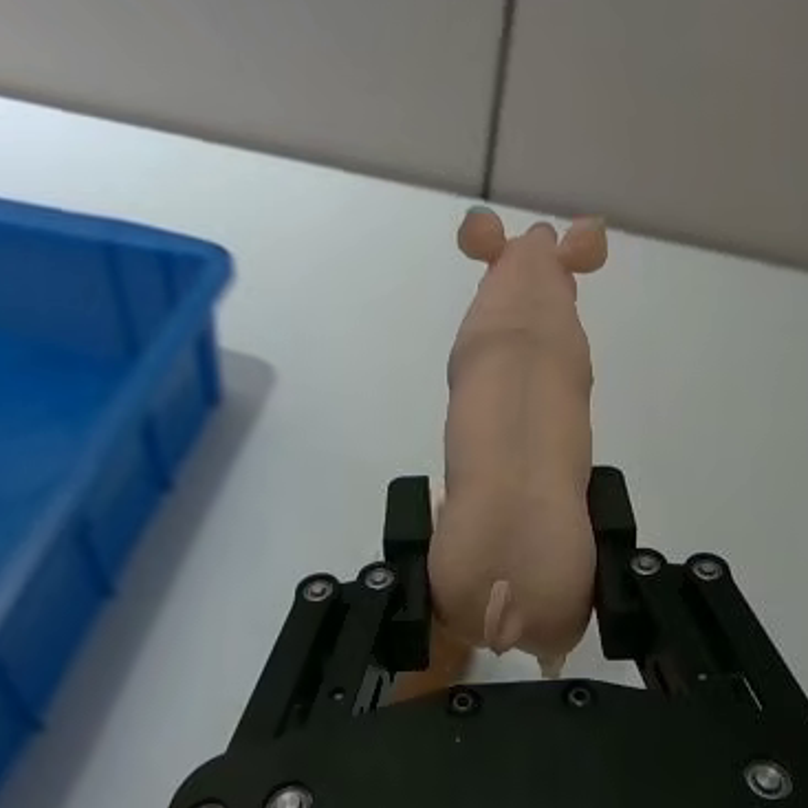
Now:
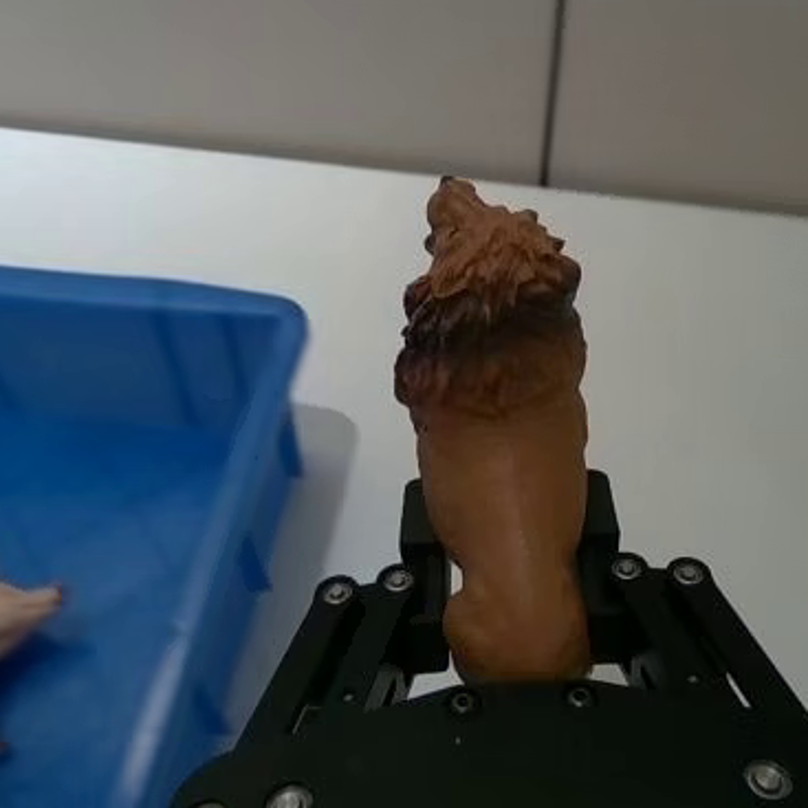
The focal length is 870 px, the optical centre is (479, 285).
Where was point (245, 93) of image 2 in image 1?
[228, 90]
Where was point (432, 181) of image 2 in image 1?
[382, 183]
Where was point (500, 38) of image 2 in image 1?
[451, 59]
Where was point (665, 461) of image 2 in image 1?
hidden
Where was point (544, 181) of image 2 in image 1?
[486, 194]
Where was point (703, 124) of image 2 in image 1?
[625, 152]
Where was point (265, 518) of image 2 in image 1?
[176, 429]
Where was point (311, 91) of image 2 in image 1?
[285, 93]
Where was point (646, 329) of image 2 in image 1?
hidden
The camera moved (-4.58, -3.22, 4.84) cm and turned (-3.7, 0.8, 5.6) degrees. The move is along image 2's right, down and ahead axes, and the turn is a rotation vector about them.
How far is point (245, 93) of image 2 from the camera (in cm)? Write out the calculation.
In image 1: (228, 90)
Lens distortion: small
With the camera's turn undone = (228, 90) rotated by (3.7, -0.8, -5.6) degrees = (190, 56)
Shift in x = 190 - 245 = -55 px
Pixels from centre = 190 - 479 = -289 px
Depth = (focal length × move right - pixels from centre × move ahead) / shift = (870 × (-4.58) - (-289) × 4.84) / (-55) = (-3984.6 - (-1398.76)) / (-55) = -2585.84 / (-55) = 47.0 cm
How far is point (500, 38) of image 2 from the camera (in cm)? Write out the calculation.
In image 1: (451, 59)
Lens distortion: small
With the camera's turn undone = (451, 59) rotated by (3.7, -0.8, -5.6) degrees = (413, 2)
Shift in x = 413 - 500 = -87 px
Pixels from centre = 413 - 479 = -66 px
Depth = (focal length × move right - pixels from centre × move ahead) / shift = (870 × (-4.58) - (-66) × 4.84) / (-87) = (-3984.6 - (-319.44)) / (-87) = -3665.16 / (-87) = 42.1 cm
